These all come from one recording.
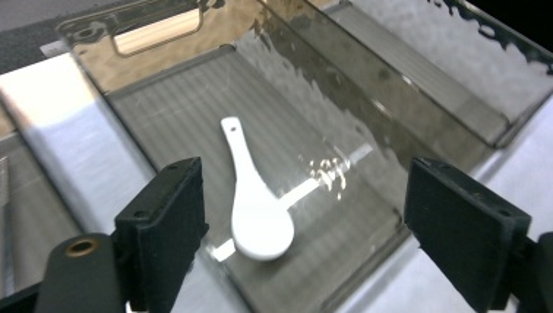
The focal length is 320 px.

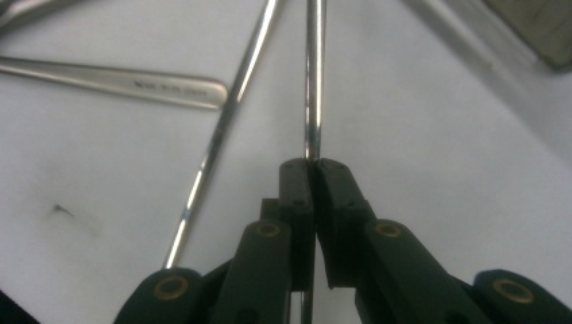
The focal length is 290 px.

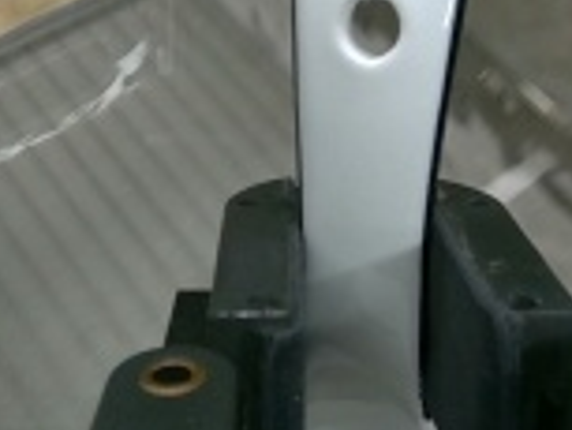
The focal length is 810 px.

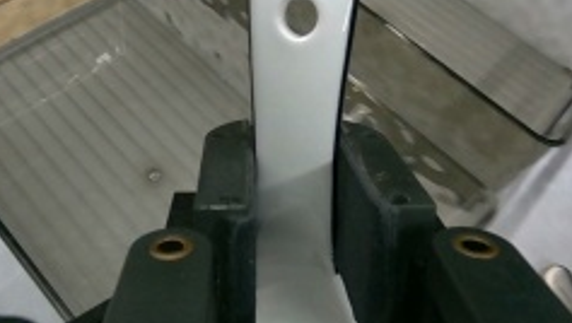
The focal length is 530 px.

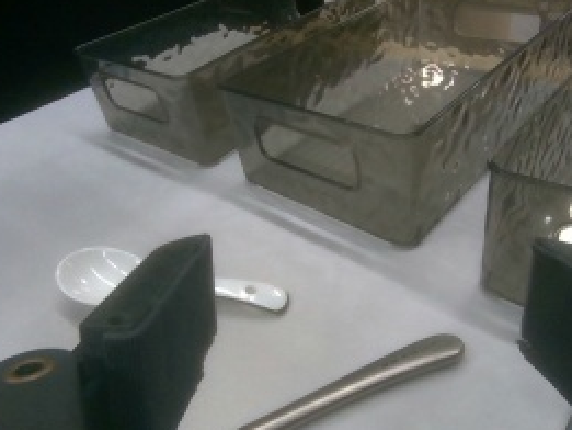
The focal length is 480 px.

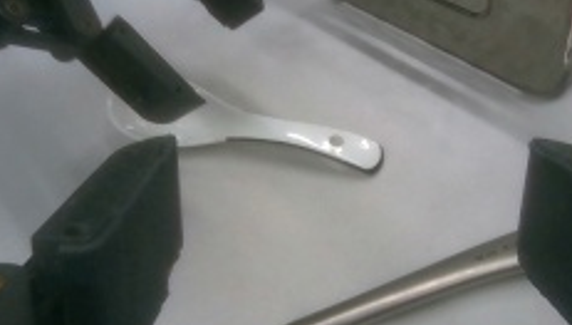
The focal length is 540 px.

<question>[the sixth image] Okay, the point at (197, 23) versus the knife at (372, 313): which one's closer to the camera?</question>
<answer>The knife at (372, 313)</answer>
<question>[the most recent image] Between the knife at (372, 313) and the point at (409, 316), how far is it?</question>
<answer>1.3 centimetres</answer>
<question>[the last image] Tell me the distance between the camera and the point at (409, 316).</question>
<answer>18.7 centimetres</answer>
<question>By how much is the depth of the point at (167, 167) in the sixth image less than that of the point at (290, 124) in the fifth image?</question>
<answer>19.4 centimetres</answer>
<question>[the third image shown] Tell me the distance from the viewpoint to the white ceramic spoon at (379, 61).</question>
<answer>8.3 centimetres</answer>
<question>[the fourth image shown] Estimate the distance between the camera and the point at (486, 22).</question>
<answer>38.1 centimetres</answer>
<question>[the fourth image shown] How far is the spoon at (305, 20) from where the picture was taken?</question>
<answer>7.8 centimetres</answer>
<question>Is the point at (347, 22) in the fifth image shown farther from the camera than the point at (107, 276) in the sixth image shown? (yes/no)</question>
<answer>Yes</answer>
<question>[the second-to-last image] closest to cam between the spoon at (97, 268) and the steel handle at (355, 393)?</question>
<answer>The steel handle</answer>
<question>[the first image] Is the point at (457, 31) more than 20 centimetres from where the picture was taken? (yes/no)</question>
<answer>Yes</answer>
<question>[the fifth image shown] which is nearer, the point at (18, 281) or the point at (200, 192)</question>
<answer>The point at (18, 281)</answer>
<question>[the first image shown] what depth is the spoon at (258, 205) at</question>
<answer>23.5 centimetres</answer>
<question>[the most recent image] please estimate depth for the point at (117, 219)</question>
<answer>7.4 centimetres</answer>
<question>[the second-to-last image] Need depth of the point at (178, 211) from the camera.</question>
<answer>35.1 centimetres</answer>
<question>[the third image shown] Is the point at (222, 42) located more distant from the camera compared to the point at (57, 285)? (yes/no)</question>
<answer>Yes</answer>
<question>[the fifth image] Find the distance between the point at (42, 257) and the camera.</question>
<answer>33.3 centimetres</answer>
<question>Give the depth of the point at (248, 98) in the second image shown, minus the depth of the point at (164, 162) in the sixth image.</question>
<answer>3.8 centimetres</answer>
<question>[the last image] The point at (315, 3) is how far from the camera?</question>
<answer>31.8 centimetres</answer>
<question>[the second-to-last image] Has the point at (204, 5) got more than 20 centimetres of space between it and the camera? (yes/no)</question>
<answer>Yes</answer>
